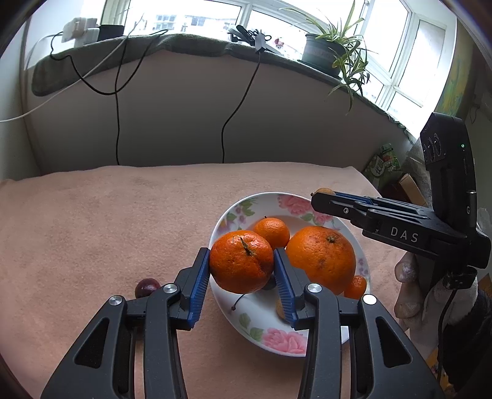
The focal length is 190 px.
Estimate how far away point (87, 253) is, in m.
0.138
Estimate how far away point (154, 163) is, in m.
0.385
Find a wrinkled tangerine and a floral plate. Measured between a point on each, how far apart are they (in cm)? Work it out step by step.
Wrinkled tangerine: pixel (241, 261), depth: about 10.1 cm
Floral plate: pixel (267, 335), depth: about 11.8 cm
Difference across the image: about 7.1 cm
Depth difference = 11.8 - 10.1 = 1.7 cm
Total distance = sqrt(difference across the image^2 + depth difference^2) = sqrt(7.1^2 + 1.7^2) = 7.3 cm
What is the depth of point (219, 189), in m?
0.251
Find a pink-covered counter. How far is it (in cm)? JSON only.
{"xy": [92, 230], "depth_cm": 15.7}
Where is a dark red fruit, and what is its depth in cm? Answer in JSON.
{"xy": [147, 287], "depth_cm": 12.7}
